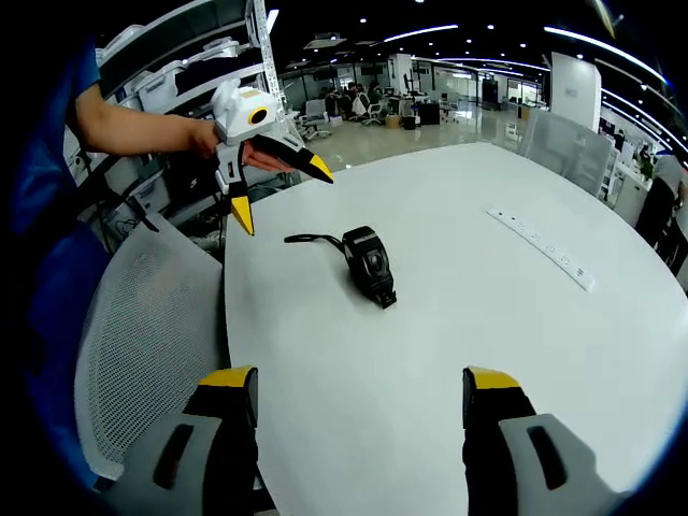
- Give an estimate of the distance between the spot at (463,110) and the spot at (441,79). Give it in metres. Just the number.
= 1.012
- Estimate depth: the spot at (369,264). Give it in metres. Just the number.
= 0.295
- Along the viewing direction, how far away is the spot at (441,79) (metres)? Just the number.
= 3.926
- Is the spot at (315,332) less than 0.6 m from the camera?
= Yes
- Along the camera's depth axis, how much farther is the spot at (454,127) than the spot at (221,309) (metres)? Just the number.
= 3.474
- At what distance from the camera does the spot at (463,110) appear (metres)? Just the number.
= 4.386
- how far the spot at (176,254) from the spot at (315,332)
Give it in metres. Just the number.
= 0.289
- I'd like the distance from the camera to the spot at (176,254). Give it in metres. Just the number.
= 0.321
